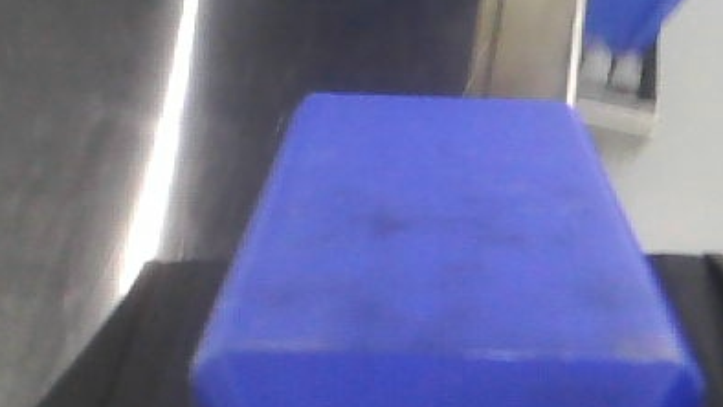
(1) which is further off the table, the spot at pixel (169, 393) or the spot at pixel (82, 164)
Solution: The spot at pixel (169, 393)
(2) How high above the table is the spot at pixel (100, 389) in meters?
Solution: About 0.174 m
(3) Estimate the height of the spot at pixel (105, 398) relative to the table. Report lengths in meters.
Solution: About 0.174 m
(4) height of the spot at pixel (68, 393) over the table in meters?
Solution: About 0.174 m
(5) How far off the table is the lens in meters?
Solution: About 0.265 m
